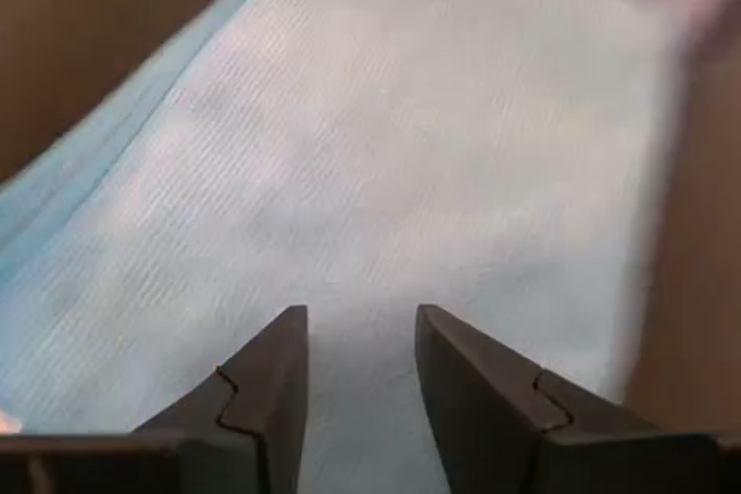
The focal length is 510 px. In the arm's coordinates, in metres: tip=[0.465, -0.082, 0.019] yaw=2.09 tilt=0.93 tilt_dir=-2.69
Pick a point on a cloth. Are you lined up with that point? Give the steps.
Cloth: at (368, 154)
Spot straight below the gripper: (353, 359)
Gap right in the picture: about 0.006 m
Gap up in the picture: about 0.062 m
Picture right, in the arm's axes = (cos(yaw), sin(yaw)) = (cos(2.09), sin(2.09)) = (-0.496, 0.868)
Picture up, in the arm's axes = (-sin(yaw), cos(yaw)) = (-0.868, -0.496)
Move = gap right * picture right + gap up * picture up = 0.006 * (-0.496, 0.868) + 0.062 * (-0.868, -0.496) = (-0.057, -0.026) m
Target = tip + move = (0.465, -0.082) + (-0.057, -0.026) = (0.408, -0.108) m
Distance to move = sqrt((-0.057)^2 + (-0.026)^2) = 0.063 m
Lined up (within 0.02 m)? 0.063 >= 0.02, so no
